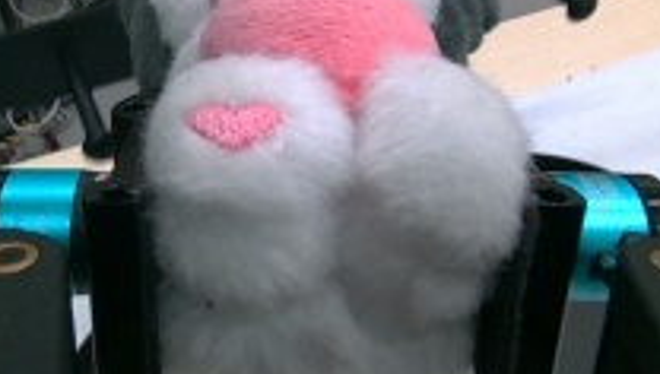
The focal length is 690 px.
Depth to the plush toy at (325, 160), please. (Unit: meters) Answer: Estimated at 0.07 meters.
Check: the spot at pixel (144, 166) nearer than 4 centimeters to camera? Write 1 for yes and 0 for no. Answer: 0
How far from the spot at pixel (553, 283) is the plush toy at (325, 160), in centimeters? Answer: Approximately 3 centimeters.
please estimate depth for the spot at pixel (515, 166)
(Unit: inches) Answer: It's 3 inches away.
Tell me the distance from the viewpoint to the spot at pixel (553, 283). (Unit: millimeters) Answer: The depth is 84 millimeters.
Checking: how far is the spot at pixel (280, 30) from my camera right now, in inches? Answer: Roughly 3 inches.
